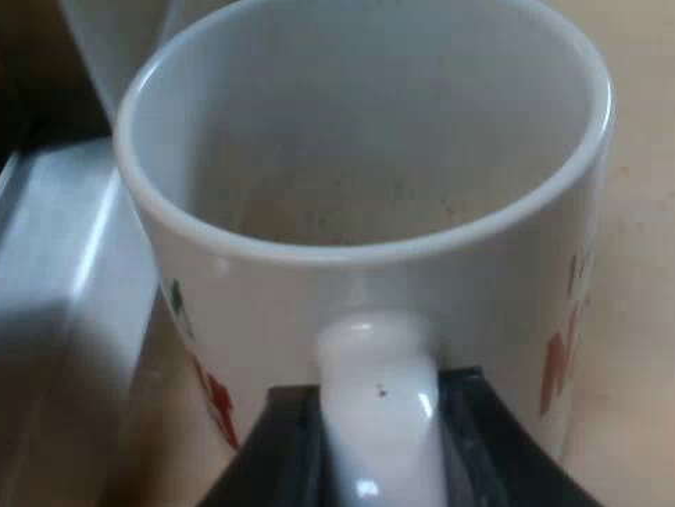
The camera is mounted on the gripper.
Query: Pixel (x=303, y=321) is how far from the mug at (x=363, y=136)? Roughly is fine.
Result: 3 inches
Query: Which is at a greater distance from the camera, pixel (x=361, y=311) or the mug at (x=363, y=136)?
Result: the mug at (x=363, y=136)
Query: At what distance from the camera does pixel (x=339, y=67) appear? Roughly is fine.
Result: 7 inches
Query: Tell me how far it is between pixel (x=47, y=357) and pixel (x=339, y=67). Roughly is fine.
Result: 3 inches
